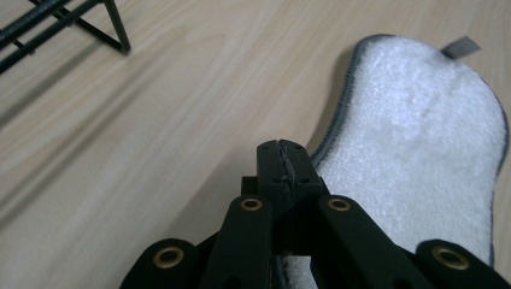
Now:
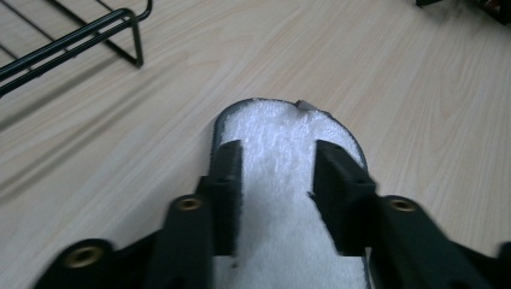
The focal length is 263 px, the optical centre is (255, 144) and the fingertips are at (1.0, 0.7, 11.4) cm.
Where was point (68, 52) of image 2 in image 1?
[23, 46]
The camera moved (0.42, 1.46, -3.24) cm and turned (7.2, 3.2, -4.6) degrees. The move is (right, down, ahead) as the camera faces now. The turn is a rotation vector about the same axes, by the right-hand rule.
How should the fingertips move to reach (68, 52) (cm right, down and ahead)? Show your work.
Same point in image 1: (23, 46)
Lens distortion: small
Without the rotation = (23, 46) rotated by (-7.2, -3.2, 4.6) degrees = (14, 59)
Shift in x = 14 - 68 = -54 px
Pixels from centre = 14 - 255 = -241 px
Depth = (focal length · move right - pixels from centre · move ahead) / shift = (263 · 0.42 - (-241) · (-3.24)) / (-54) = (110.46 - 780.84) / (-54) = -670.38 / (-54) = 12.4 cm
Right of the camera ≈ -9.0 cm
Down from the camera ≈ -4.4 cm
From the fingertips = (right, down, depth) - fingertips = (-9.0, -4.4, 12.4) - (1.0, 0.7, 11.4) = (-10.0, -5.1, 1.0) cm
Between the fingers? no
